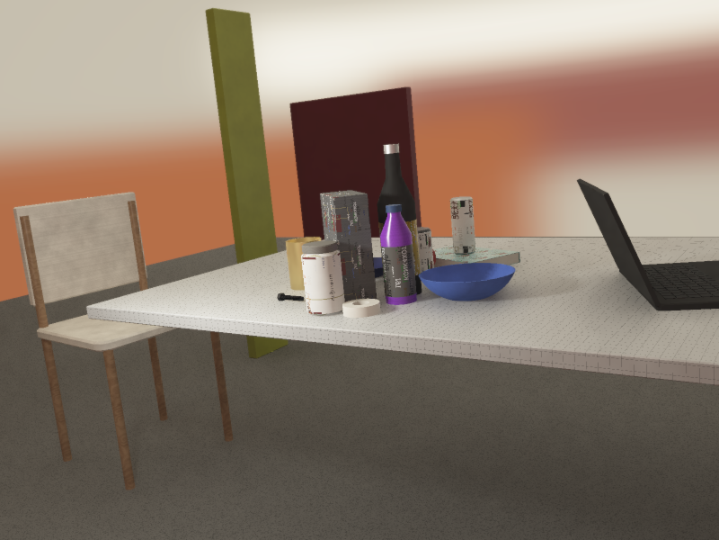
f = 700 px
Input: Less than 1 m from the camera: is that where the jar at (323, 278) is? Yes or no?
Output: No.
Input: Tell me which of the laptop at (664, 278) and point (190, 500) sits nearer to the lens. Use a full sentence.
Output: Comparing how far the laptop at (664, 278) and point (190, 500) are from the camera, the nearer is the laptop at (664, 278).
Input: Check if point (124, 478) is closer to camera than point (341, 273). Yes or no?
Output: No.
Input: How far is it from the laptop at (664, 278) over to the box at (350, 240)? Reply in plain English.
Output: Straight-line distance, the laptop at (664, 278) to the box at (350, 240): 0.59 m.
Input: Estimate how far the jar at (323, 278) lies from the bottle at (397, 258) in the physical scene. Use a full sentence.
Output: The distance of the bottle at (397, 258) from the jar at (323, 278) is about 0.15 m.
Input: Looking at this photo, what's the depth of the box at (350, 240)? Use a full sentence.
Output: The estimated depth of the box at (350, 240) from the camera is 1.34 m.
